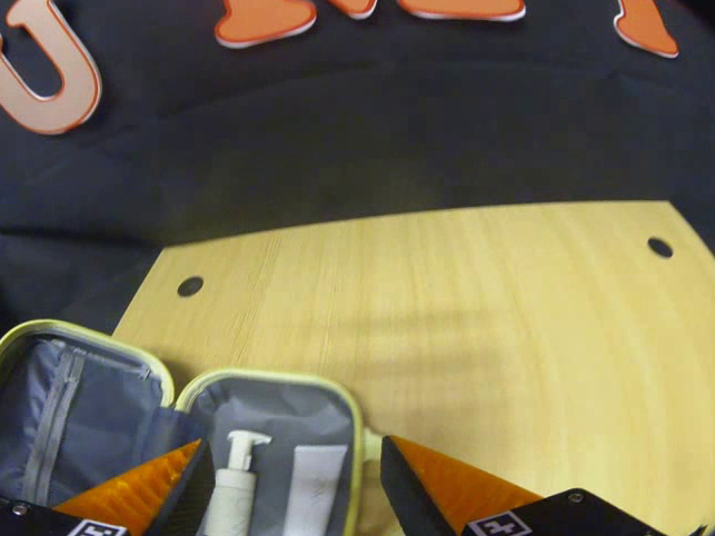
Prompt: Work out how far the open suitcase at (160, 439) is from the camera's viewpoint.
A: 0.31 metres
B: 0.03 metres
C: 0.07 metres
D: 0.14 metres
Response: A

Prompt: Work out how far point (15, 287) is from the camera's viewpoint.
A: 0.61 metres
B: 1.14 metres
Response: A

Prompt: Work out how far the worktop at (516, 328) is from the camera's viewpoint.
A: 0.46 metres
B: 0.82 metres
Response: A

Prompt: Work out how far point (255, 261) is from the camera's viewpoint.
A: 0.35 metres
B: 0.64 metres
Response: B

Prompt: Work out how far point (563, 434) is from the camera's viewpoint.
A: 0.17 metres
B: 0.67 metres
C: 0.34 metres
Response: C

